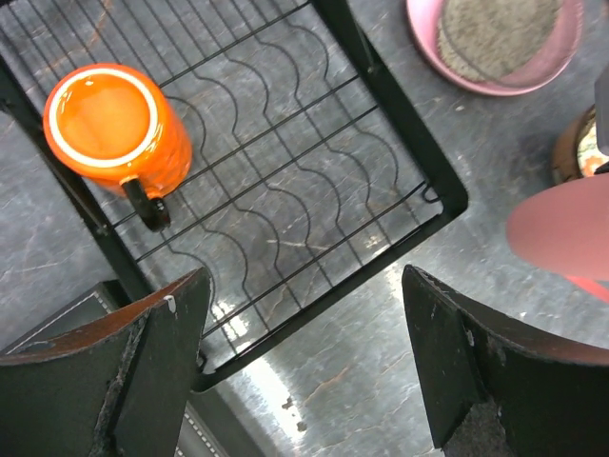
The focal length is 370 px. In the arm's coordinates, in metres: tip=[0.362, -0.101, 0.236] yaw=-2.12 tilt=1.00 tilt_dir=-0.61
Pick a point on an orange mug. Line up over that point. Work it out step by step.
Orange mug: pixel (112, 128)
Spot straight below the gripper: (289, 274)
Error right in the picture ≈ -0.125 m
Error up in the picture ≈ 0.101 m
Picture right, in the arm's axes = (cos(yaw), sin(yaw)) = (cos(-2.12), sin(-2.12)) = (-0.522, -0.853)
Picture up, in the arm's axes = (-sin(yaw), cos(yaw)) = (0.853, -0.522)
Move = error right * picture right + error up * picture up = -0.125 * (-0.522, -0.853) + 0.101 * (0.853, -0.522) = (0.151, 0.054) m
New position = tip + move = (0.362, -0.101) + (0.151, 0.054) = (0.513, -0.047) m
Length of the move = sqrt(0.151^2 + 0.054^2) = 0.160 m
Already lined up (within 0.02 m)? 0.160 >= 0.02, so no
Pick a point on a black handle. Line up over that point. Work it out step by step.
Black handle: pixel (153, 211)
Spot straight below the gripper: (289, 274)
Error right in the picture ≈ -0.107 m
Error up in the picture ≈ 0.049 m
Picture right, in the arm's axes = (cos(yaw), sin(yaw)) = (cos(-2.12), sin(-2.12)) = (-0.522, -0.853)
Picture up, in the arm's axes = (-sin(yaw), cos(yaw)) = (0.853, -0.522)
Move = error right * picture right + error up * picture up = -0.107 * (-0.522, -0.853) + 0.049 * (0.853, -0.522) = (0.098, 0.066) m
New position = tip + move = (0.362, -0.101) + (0.098, 0.066) = (0.460, -0.035) m
Length of the move = sqrt(0.098^2 + 0.066^2) = 0.118 m
Already lined up (within 0.02 m)? 0.118 >= 0.02, so no
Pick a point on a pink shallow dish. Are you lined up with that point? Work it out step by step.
Pink shallow dish: pixel (555, 54)
Spot straight below the gripper: (289, 274)
Error right in the picture ≈ 0.288 m
Error up in the picture ≈ 0.235 m
Picture right, in the arm's axes = (cos(yaw), sin(yaw)) = (cos(-2.12), sin(-2.12)) = (-0.522, -0.853)
Picture up, in the arm's axes = (-sin(yaw), cos(yaw)) = (0.853, -0.522)
Move = error right * picture right + error up * picture up = 0.288 * (-0.522, -0.853) + 0.235 * (0.853, -0.522) = (0.050, -0.368) m
New position = tip + move = (0.362, -0.101) + (0.050, -0.368) = (0.412, -0.469) m
Length of the move = sqrt(0.050^2 + (-0.368)^2) = 0.371 m
Lined up (within 0.02 m)? 0.371 >= 0.02, so no
